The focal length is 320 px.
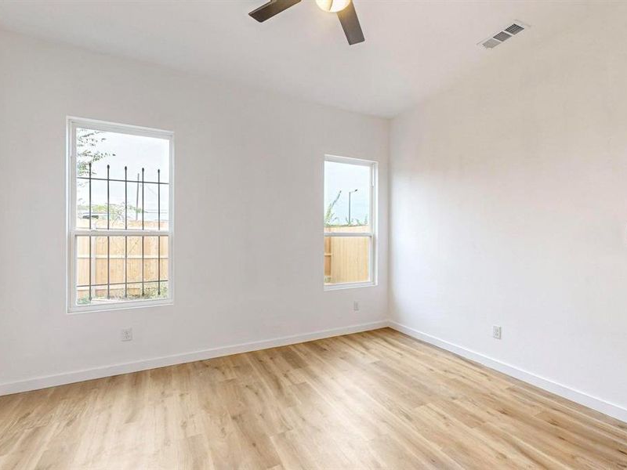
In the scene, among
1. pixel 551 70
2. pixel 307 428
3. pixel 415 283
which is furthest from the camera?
pixel 415 283

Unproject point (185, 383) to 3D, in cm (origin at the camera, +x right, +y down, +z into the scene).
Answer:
(-109, 127, 281)

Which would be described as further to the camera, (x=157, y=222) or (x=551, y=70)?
(x=157, y=222)

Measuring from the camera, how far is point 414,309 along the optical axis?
4.00 m

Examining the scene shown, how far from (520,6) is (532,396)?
2.93 meters

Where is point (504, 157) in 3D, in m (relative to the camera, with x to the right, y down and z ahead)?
(1.78, -0.73, 2.95)

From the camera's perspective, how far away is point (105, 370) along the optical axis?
9.64ft

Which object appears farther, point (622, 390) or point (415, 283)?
point (415, 283)

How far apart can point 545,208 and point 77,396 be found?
4.05 m

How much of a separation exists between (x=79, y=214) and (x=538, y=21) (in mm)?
4082

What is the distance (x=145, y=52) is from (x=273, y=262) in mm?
2299

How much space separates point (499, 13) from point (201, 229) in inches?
122

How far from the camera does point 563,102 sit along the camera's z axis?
2502mm

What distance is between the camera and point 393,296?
14.3ft

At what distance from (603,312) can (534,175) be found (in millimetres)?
1177

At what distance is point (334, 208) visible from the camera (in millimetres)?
4160

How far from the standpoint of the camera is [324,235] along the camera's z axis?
405cm

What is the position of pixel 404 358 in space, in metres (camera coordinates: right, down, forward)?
(0.94, 1.27, 3.31)

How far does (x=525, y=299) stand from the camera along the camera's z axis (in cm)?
279

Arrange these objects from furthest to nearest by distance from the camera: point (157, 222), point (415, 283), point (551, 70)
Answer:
point (415, 283), point (157, 222), point (551, 70)

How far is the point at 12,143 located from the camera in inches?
105

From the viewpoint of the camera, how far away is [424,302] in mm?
3847

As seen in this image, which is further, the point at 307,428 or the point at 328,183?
the point at 328,183
